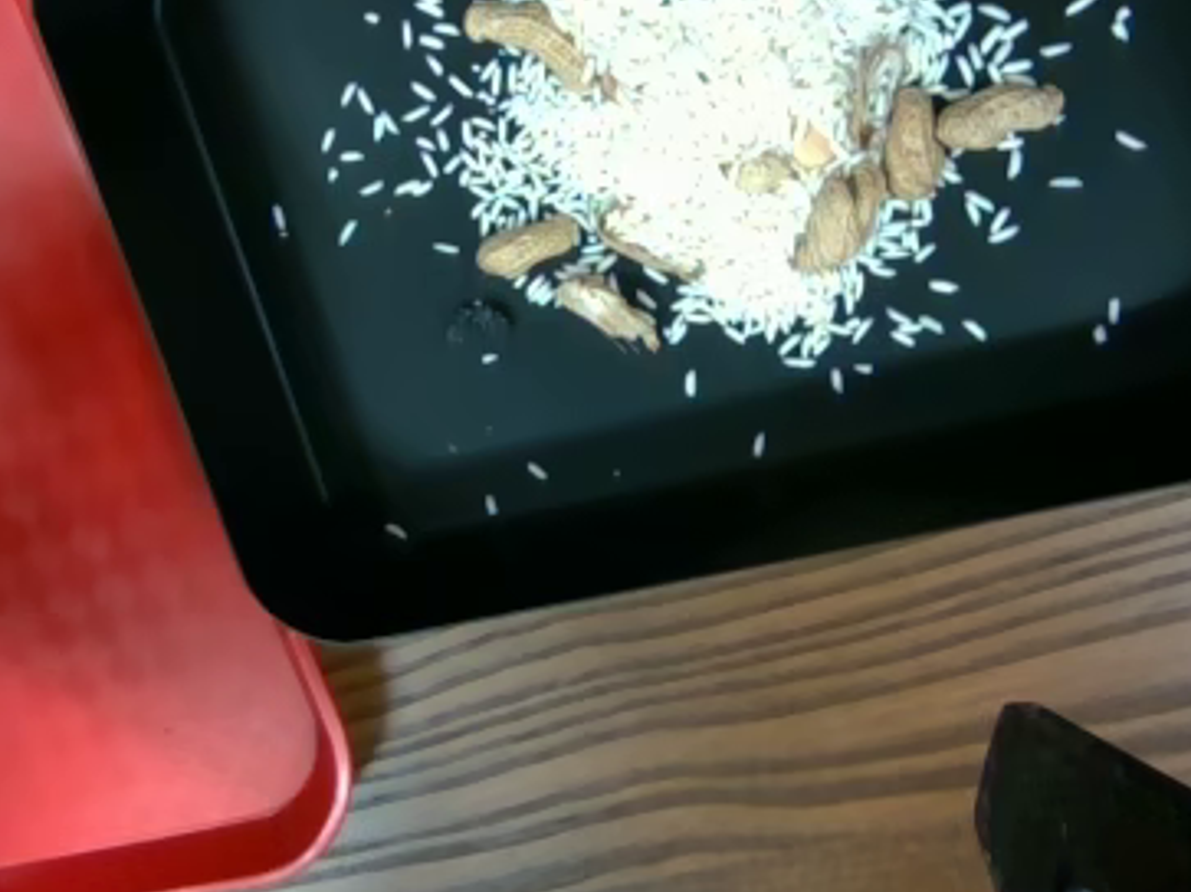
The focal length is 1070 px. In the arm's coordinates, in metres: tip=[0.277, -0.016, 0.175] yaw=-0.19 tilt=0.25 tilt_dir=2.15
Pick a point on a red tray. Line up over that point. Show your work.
Red tray: at (155, 752)
Going straight down, the gripper lands at: (598, 328)
Offset right in the picture: about -0.132 m
Offset up in the picture: about -0.144 m
Picture right, in the arm's axes = (cos(yaw), sin(yaw)) = (cos(-0.19), sin(-0.19)) = (0.982, -0.189)
Picture up, in the arm's axes = (-sin(yaw), cos(yaw)) = (0.189, 0.982)
Move = offset right * picture right + offset up * picture up = -0.132 * (0.982, -0.189) + (-0.144) * (0.189, 0.982) = (-0.157, -0.116) m
Target = tip + move = (0.277, -0.016) + (-0.157, -0.116) = (0.120, -0.132) m
Length of the move = sqrt((-0.157)^2 + (-0.116)^2) = 0.195 m
Already lined up (within 0.02 m)? 0.195 >= 0.02, so no
